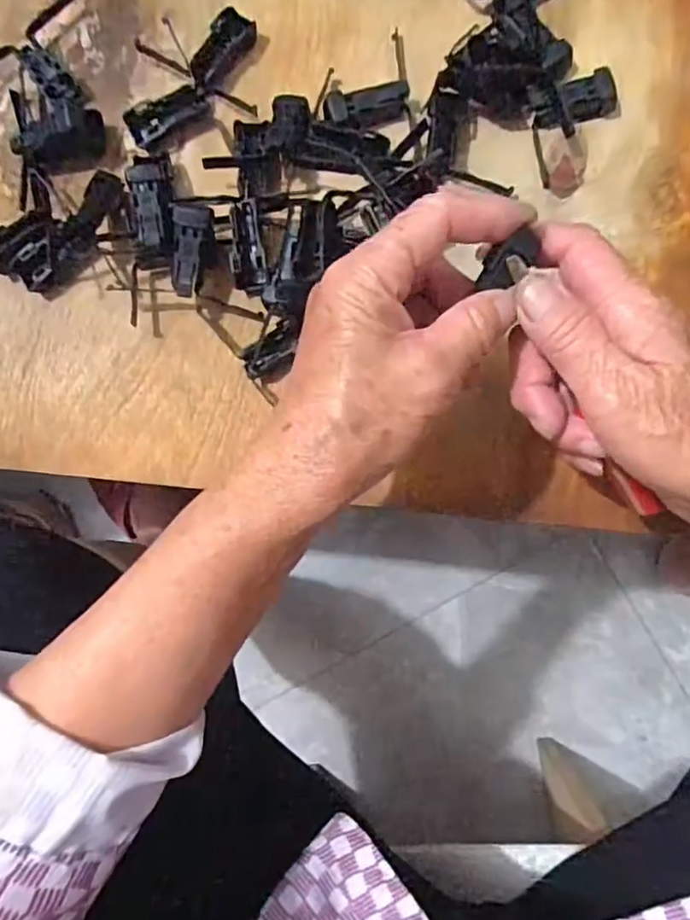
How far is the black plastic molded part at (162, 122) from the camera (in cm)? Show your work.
Opposite edges: (131, 138), (208, 98)
Real size ~ 5.1 cm
Size in the image = sqrt((208 - 131)**2 + (138 - 98)**2) = 87 px
Focal length ~ 600 px
Depth = focal length * real size / size in the image = 600 * 5.1 / 87 = 35.2 cm
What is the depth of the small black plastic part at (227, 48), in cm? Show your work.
Opposite edges: (243, 16), (197, 87)
Real size ~ 4.9 cm
Size in the image = sqrt((243 - 197)**2 + (87 - 16)**2) = 85 px
Depth = focal length * real size / size in the image = 600 * 4.9 / 85 = 34.6 cm
